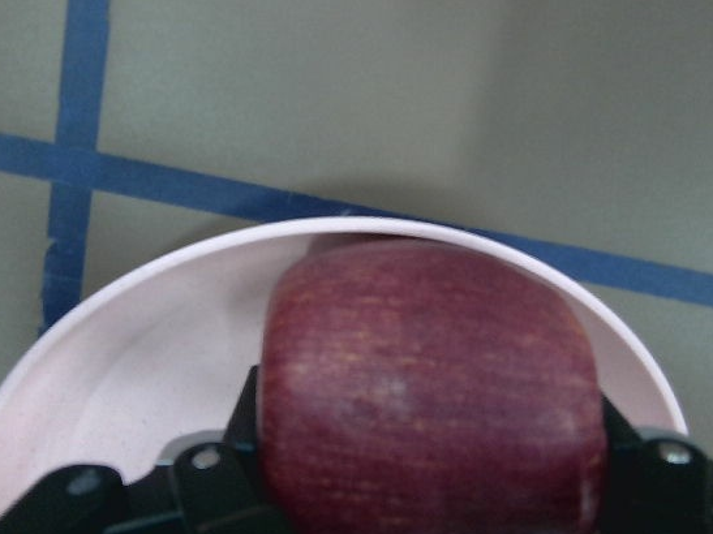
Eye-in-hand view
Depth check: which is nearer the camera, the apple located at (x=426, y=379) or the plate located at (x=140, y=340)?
the apple
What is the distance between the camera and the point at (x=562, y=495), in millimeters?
107 millimeters
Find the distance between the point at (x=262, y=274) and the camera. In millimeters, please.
154 millimeters
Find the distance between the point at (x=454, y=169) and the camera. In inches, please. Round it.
6 inches
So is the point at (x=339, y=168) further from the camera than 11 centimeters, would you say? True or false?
true
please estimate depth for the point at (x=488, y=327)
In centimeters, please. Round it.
11 centimeters
